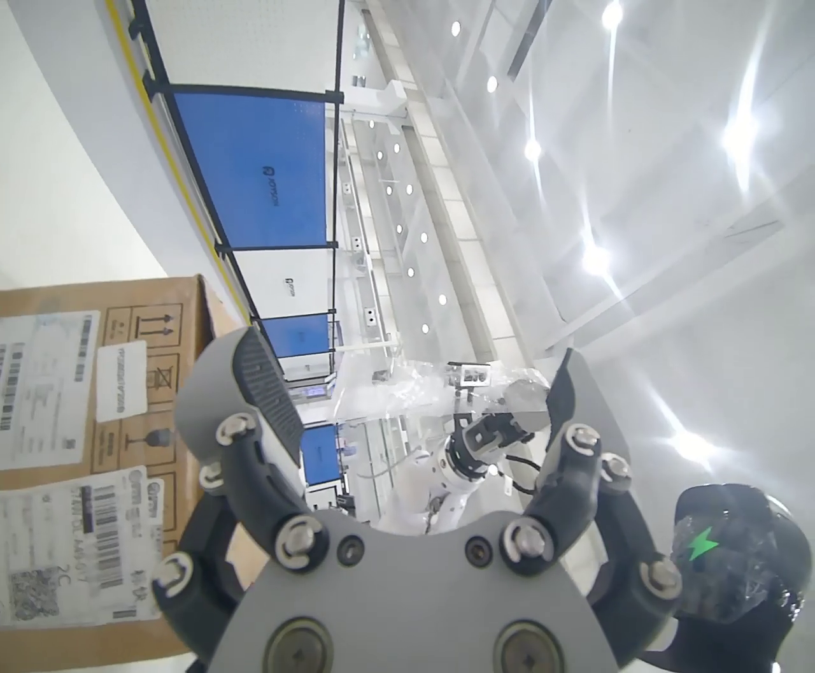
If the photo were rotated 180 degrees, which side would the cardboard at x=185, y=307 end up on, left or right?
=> right
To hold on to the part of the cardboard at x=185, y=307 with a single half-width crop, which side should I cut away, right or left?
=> right
